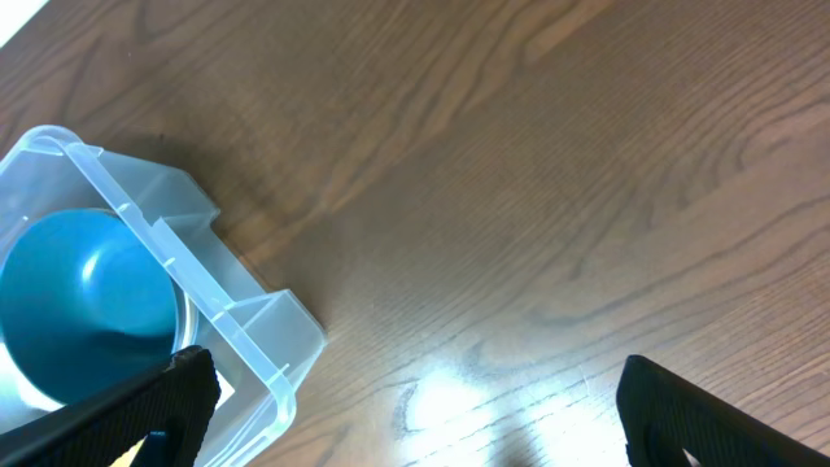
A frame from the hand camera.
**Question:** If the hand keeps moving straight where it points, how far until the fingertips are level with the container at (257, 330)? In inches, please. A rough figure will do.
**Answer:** 7

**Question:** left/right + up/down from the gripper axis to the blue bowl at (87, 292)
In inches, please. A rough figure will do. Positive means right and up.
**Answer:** (-12, -6)

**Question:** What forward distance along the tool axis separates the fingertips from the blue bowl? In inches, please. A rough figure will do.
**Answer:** 11

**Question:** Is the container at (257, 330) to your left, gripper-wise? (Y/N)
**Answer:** Y

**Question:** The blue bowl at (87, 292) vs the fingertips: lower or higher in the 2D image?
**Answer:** higher

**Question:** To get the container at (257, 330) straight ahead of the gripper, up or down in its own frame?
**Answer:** down

